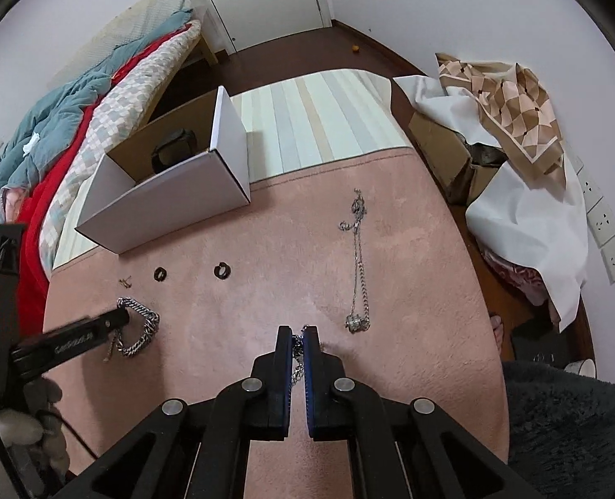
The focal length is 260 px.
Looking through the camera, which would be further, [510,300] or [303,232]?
[510,300]

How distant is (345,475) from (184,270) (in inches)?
8.45

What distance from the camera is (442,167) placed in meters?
0.610

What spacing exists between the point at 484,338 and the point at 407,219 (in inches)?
4.30

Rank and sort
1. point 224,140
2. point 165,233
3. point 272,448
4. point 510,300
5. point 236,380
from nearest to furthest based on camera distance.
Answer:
1. point 272,448
2. point 236,380
3. point 224,140
4. point 165,233
5. point 510,300

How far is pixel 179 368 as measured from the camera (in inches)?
6.91

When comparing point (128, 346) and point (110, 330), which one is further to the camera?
point (128, 346)

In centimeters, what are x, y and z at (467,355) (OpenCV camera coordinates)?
(11.2, 7.0, 14.0)

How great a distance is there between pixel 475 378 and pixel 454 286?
6.9 centimetres

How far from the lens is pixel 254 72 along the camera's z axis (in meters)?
1.374

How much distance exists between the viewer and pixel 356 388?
67 millimetres

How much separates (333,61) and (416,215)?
1525mm

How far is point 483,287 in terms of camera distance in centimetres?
55.9

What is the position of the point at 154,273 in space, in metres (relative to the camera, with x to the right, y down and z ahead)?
(-0.153, 0.022, 0.223)

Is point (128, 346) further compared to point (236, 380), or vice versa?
point (128, 346)

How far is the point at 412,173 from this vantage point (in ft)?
0.696

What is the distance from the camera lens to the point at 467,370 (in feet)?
0.446

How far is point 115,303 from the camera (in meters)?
0.219

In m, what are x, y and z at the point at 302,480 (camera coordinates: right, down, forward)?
(-0.001, 0.157, 0.122)

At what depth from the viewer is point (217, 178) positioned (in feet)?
0.638

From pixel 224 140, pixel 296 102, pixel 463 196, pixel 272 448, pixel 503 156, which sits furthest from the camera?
pixel 463 196

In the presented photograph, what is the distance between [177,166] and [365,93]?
250mm

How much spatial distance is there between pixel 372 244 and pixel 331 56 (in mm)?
1640
